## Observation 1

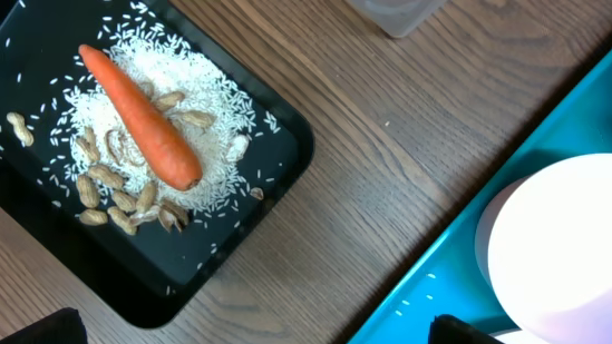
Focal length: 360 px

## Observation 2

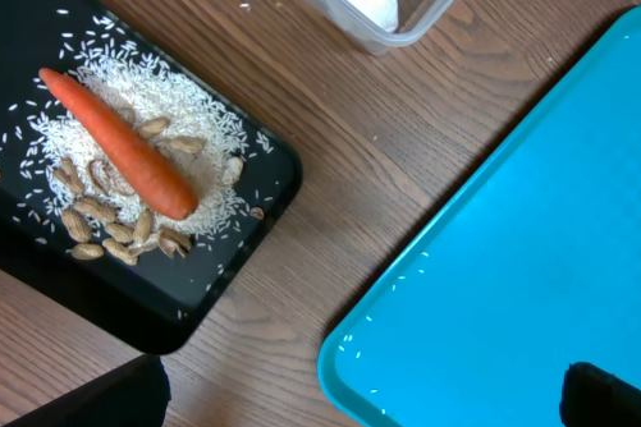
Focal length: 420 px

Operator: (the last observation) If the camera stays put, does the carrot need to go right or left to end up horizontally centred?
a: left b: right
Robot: b
